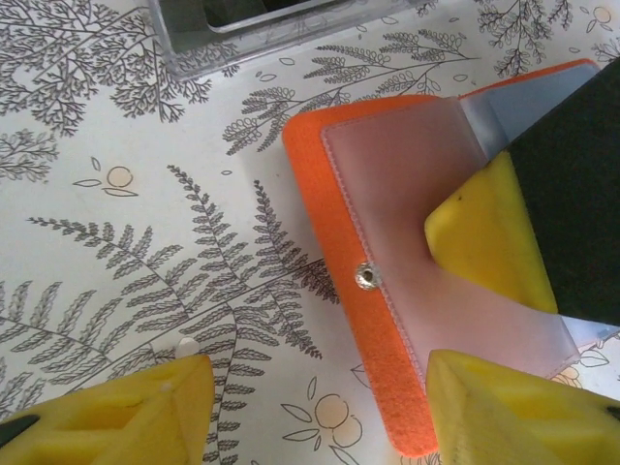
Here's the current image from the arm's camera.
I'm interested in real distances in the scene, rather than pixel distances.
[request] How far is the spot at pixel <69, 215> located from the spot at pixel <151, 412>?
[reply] Around 0.08 meters
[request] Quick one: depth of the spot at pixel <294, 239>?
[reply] Around 0.13 meters
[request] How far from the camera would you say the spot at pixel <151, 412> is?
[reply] Around 0.07 meters
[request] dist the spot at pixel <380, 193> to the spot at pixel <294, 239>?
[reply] Around 0.03 meters
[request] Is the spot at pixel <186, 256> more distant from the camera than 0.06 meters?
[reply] Yep
